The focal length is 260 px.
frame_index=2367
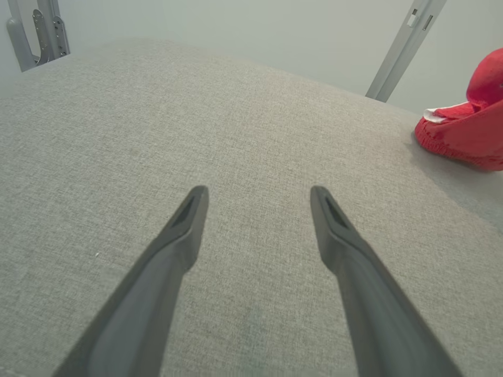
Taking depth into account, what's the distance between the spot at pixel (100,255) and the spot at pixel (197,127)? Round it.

14 centimeters

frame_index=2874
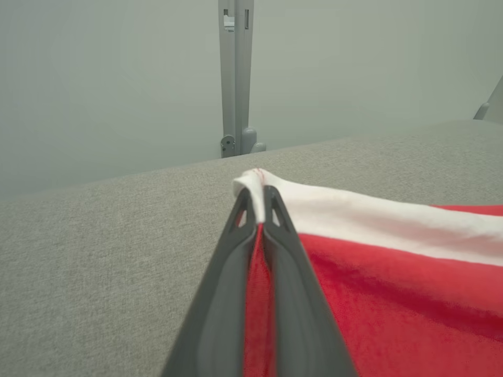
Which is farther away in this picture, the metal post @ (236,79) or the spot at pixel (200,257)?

The metal post @ (236,79)

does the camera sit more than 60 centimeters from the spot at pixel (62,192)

Nope

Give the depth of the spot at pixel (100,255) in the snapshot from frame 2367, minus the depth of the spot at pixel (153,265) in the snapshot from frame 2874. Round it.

-5 centimeters

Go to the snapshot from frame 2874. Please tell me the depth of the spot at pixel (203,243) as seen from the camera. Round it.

22 centimeters

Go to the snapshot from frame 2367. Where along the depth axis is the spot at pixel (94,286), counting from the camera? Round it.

14 centimeters

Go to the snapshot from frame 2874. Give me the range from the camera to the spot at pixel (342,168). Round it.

32 centimeters

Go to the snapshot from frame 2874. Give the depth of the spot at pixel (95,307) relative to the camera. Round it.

17 centimeters

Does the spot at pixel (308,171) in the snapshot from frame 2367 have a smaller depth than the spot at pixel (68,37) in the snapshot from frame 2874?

Yep

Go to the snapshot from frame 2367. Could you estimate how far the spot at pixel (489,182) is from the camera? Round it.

29 centimeters

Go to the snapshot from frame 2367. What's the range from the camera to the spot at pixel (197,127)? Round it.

24 centimeters

